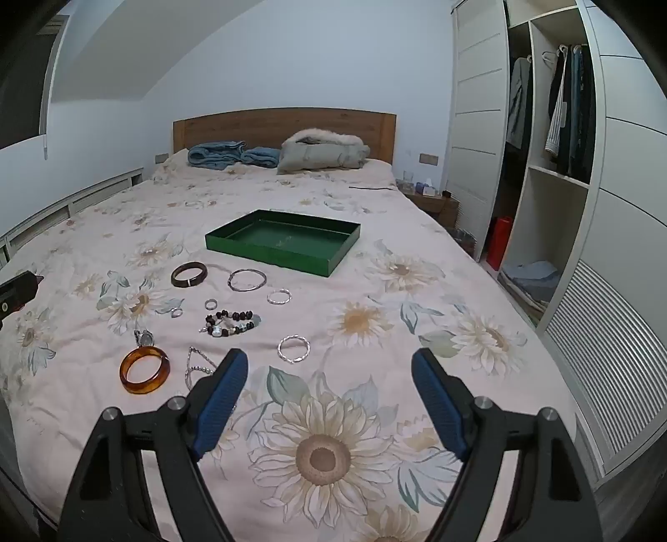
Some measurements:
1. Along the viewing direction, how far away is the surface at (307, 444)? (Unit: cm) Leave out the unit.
20
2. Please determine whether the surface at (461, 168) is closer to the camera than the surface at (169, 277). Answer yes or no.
no
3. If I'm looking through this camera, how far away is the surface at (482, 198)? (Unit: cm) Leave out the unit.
138
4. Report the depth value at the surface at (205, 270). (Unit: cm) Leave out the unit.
44
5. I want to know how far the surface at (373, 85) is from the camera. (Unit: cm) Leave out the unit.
155
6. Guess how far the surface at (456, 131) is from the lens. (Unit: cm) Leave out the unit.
162
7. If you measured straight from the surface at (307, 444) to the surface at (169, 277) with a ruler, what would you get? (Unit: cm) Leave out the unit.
40
